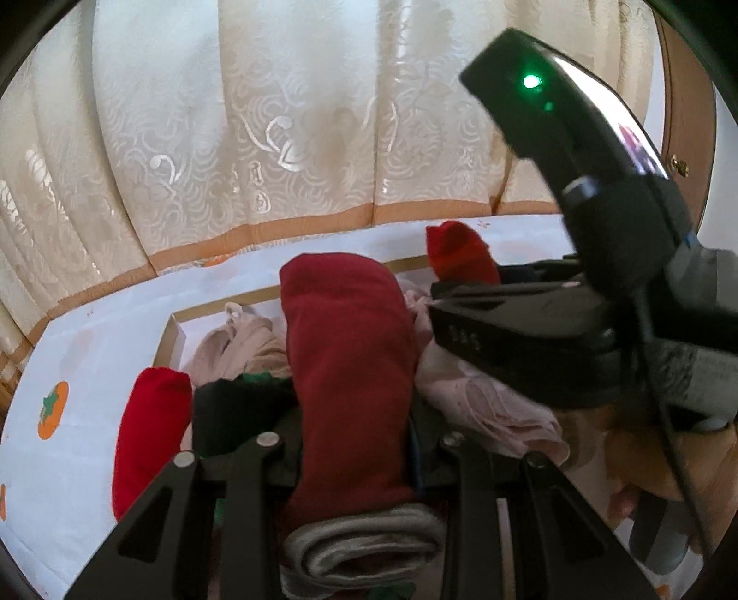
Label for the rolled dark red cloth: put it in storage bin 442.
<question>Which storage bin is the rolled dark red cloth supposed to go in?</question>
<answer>It should go in storage bin 442.</answer>
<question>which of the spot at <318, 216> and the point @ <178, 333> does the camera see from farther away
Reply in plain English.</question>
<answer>The spot at <318, 216> is further away.</answer>
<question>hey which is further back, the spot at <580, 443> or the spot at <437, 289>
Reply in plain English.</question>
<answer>The spot at <437, 289>, I'd say.</answer>
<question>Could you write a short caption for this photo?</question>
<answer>A gripper reaches toward rolled and bundled fabrics in front of a patterned curtain.</answer>
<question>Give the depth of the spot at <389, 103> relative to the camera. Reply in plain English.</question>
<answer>The depth is 0.237 m.</answer>
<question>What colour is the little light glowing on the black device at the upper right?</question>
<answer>Bright green</answer>
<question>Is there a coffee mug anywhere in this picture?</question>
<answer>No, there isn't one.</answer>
